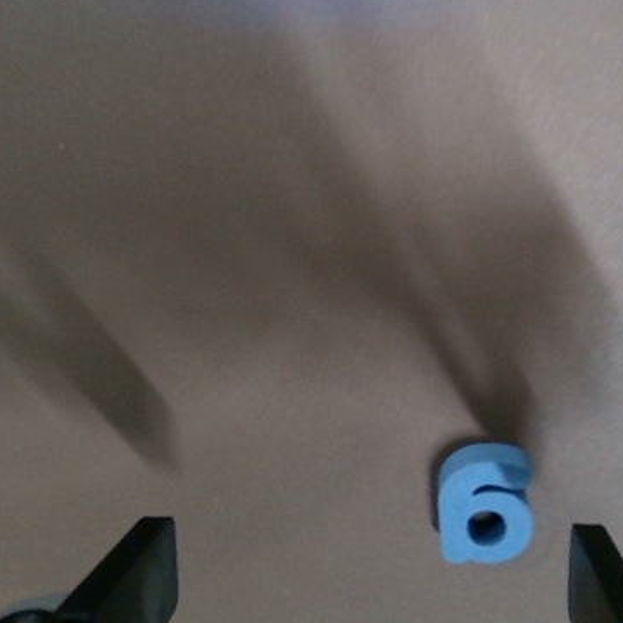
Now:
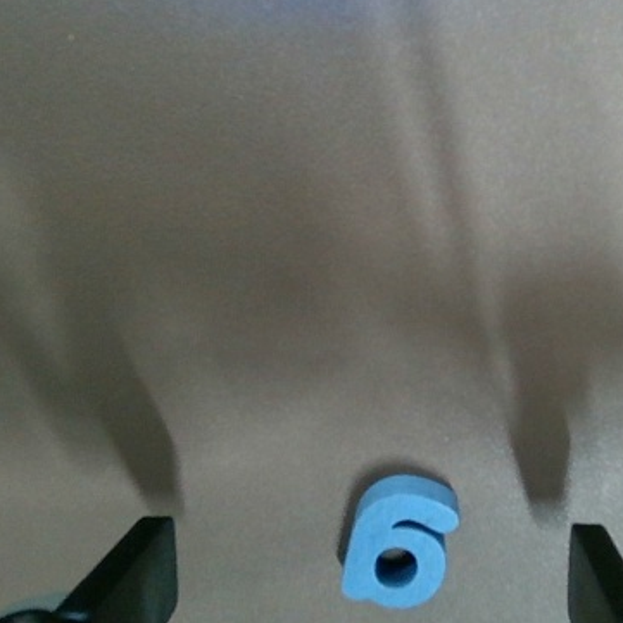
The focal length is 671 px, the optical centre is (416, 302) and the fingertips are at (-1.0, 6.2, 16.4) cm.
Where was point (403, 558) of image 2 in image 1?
[491, 518]
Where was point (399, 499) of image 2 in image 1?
[471, 469]
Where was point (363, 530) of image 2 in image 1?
[447, 503]
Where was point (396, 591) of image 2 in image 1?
[492, 548]
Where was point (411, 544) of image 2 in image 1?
[494, 505]
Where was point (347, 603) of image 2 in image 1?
[451, 566]
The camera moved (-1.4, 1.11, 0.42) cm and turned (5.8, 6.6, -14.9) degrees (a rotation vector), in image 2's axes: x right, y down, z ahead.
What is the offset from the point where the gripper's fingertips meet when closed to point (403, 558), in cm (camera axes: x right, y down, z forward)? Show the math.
Match in image 1: (491, 518)
Lens distortion: small
With the camera's turn undone = (491, 518) rotated by (-5.8, -6.6, 14.9) degrees = (346, 597)
Shift in x = 346 - 403 = -57 px
Pixels from centre = 346 - 416 = -70 px
Depth = (focal length · move right - pixels from centre · move ahead) / shift = (671 · (-1.4) - (-70) · 0.42) / (-57) = (-939.4 - (-29.4)) / (-57) = -910 / (-57) = 16.0 cm
Right of the camera = (x - centre x) · depth / focal length = (403 - 416) · 16.0 / 671 = -0.3 cm
Down from the camera = (y - centre y) · depth / focal length = (558 - 302) · 16.0 / 671 = 6.1 cm
From the fingertips = (right, down, depth) - fingertips = (-0.3, 6.1, 16.0) - (-1.0, 6.2, 16.4) = (0.7, -0.1, -0.4) cm
If I closed now, would that point be between the fingertips? yes
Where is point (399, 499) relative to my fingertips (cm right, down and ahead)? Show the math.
Match in image 1: (471, 469)
Lens distortion: small
With the camera's turn undone = (471, 469) rotated by (-5.8, -6.6, 14.9) degrees = (340, 542)
Shift in x = 340 - 399 = -59 px
Pixels from centre = 340 - 416 = -76 px
Depth = (focal length · move right - pixels from centre · move ahead) / shift = (671 · (-1.4) - (-76) · 0.42) / (-59) = (-939.4 - (-31.92)) / (-59) = -907.48 / (-59) = 15.4 cm
Right of the camera = (x - centre x) · depth / focal length = (399 - 416) · 15.4 / 671 = -0.4 cm
Down from the camera = (y - centre y) · depth / focal length = (499 - 302) · 15.4 / 671 = 4.5 cm
From the fingertips = (right, down, depth) - fingertips = (-0.4, 4.5, 15.4) - (-1.0, 6.2, 16.4) = (0.6, -1.7, -1.0) cm
If I closed now, would that point be between the fingertips? maybe
